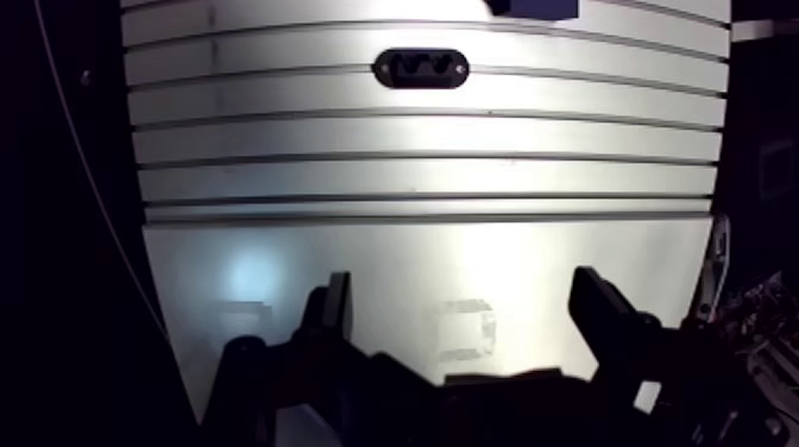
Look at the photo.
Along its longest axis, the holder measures 0.107 m.
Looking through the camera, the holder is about 0.463 m away.
